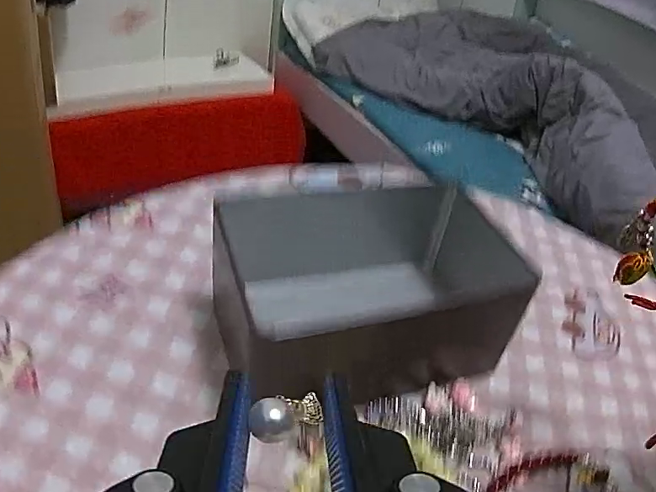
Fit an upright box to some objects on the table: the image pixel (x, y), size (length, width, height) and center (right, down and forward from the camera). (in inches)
- gray storage box: [393, 291]; [6.0, 4.0, 2.6]; [0.8, 0.9, 10.3] in

